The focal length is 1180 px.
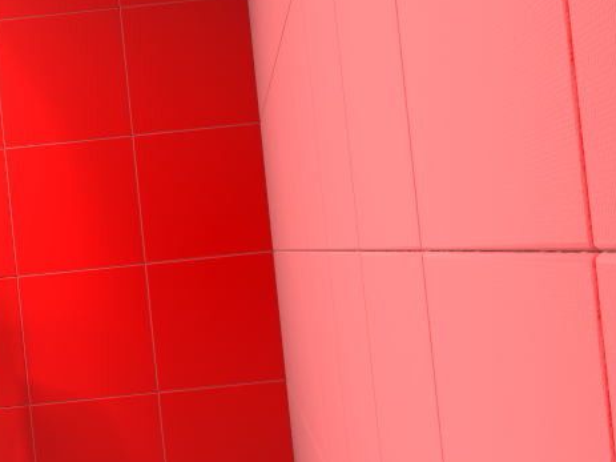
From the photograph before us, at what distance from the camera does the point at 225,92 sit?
4.57 m

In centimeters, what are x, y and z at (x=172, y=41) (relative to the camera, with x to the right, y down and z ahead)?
(-53, -73, 456)

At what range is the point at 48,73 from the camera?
4.52 meters

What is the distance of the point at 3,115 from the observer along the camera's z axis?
451cm

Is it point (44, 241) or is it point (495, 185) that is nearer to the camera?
point (495, 185)

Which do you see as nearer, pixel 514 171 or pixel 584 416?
pixel 584 416

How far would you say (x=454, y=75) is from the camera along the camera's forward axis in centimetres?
86

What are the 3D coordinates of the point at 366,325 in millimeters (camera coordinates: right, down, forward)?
(77, 126, 1585)

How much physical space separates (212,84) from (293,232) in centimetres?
163

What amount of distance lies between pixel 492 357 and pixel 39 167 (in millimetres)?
3883

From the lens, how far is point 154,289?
453cm

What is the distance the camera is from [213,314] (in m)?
4.55

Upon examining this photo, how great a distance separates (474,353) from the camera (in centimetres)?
89

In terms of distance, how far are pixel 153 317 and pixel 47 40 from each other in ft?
3.78

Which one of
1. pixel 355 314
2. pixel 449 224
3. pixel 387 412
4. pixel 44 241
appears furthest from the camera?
pixel 44 241

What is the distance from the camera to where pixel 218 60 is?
4.56 m

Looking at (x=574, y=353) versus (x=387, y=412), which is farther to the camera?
(x=387, y=412)

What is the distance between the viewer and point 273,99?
3.40 meters

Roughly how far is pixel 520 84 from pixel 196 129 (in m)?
3.93

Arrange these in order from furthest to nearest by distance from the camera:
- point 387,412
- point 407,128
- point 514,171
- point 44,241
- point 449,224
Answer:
point 44,241
point 387,412
point 407,128
point 449,224
point 514,171

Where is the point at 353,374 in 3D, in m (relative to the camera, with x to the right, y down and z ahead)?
(0.07, 0.22, 1.84)

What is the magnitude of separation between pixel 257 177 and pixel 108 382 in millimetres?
981

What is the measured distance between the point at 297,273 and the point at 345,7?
166 centimetres
